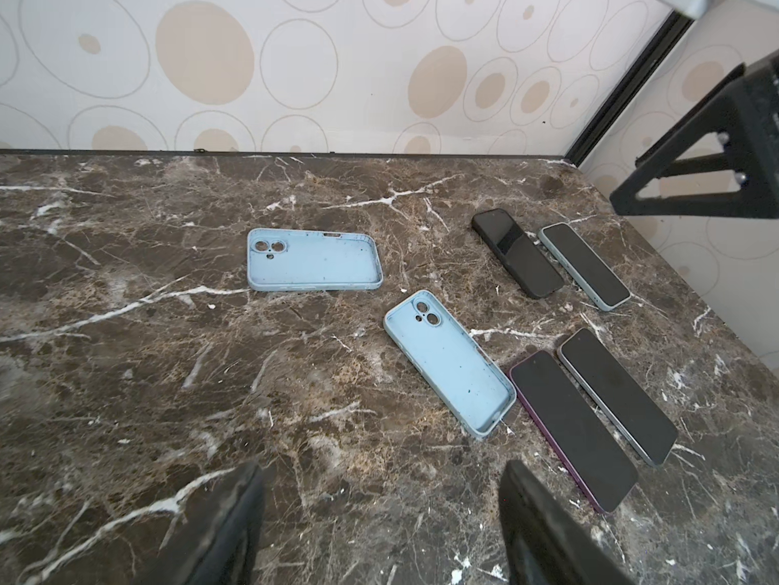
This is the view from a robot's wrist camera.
> left or right for the light-blue case at (x=464, y=377)
right
> What's the distance between the gripper's fingertips and the purple-edged phone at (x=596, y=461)? Give it in cm.
~34.9cm
> Tell me the along-axis distance from the gripper's tips to the light-blue case at (x=464, y=377). Give it in cm.
~22.0cm
